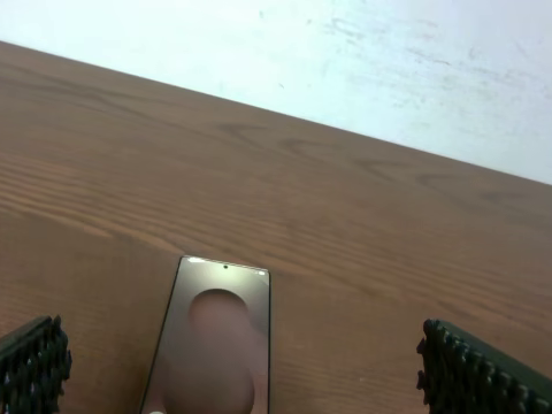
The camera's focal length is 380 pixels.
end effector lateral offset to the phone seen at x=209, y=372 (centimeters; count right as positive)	-2.8
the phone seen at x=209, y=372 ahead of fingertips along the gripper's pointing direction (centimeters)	10.4
